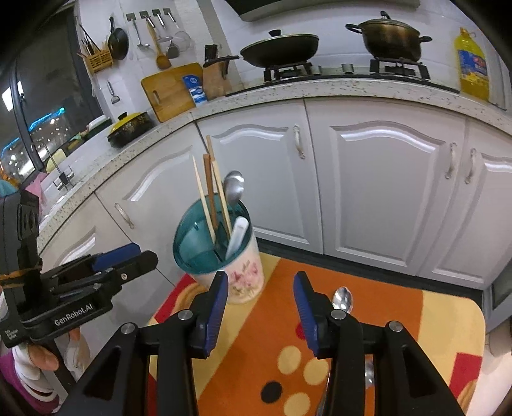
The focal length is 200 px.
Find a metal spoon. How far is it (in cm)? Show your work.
Location: (233, 181)
Endpoints: (233, 170), (233, 206)
Apparent span = 206 - 170 = 36 px
True span ≈ 5.3 cm
Depth = focal length * true span / apparent span = 200 * 5.3 / 36 = 29.4 cm
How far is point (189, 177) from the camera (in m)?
0.73
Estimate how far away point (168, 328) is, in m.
0.07
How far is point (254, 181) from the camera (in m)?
0.76
